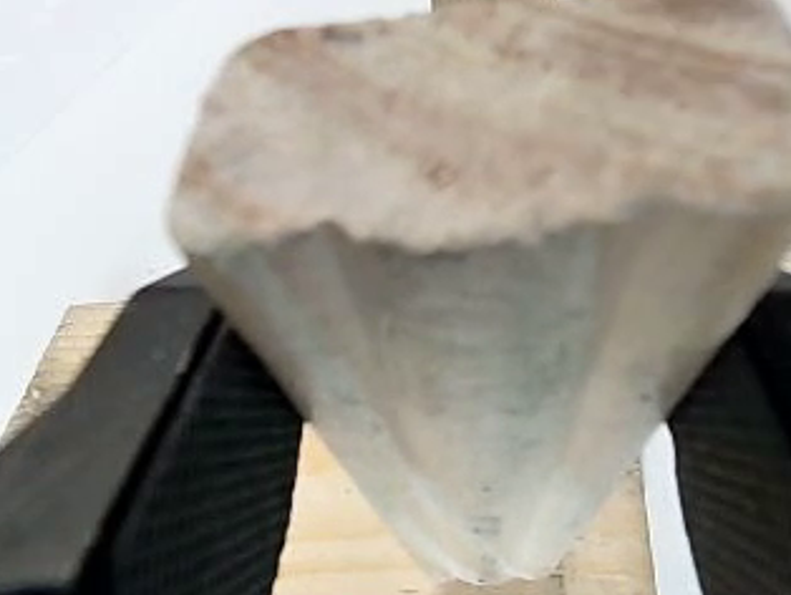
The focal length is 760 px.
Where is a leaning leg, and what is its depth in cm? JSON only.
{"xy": [510, 233], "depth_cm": 5.4}
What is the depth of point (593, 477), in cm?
9.6
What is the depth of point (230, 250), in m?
0.057
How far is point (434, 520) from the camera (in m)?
0.105
